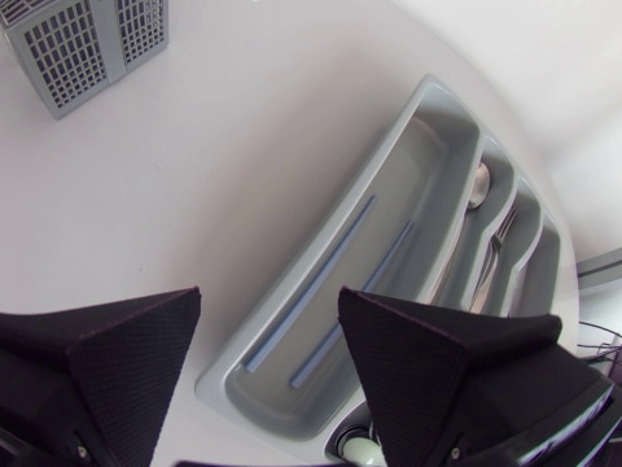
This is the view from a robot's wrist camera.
Input: Under 50 cm from the camera, the spot at pixel (312, 196)? Answer yes or no.
Output: yes
Input: Is the spot at pixel (149, 27) further back in the scene than the spot at pixel (437, 171)? Answer yes or no.
Output: no
Input: Between the fork seen at (493, 267) and the spot at pixel (91, 283), what's the distance?
Output: 38.1 cm
Input: I need to know: is the spot at pixel (196, 214) over 43 cm from the camera? Answer yes or no.
Output: no
Input: From where the camera stands, is the spot at pixel (147, 230) or the fork seen at (493, 267) closer?
Output: the spot at pixel (147, 230)
Input: How far away from the viewer does the spot at pixel (446, 61) sit?
Output: 41.4 cm
Input: For this image, determine the depth of the spot at pixel (91, 283).
Output: 16.4 cm
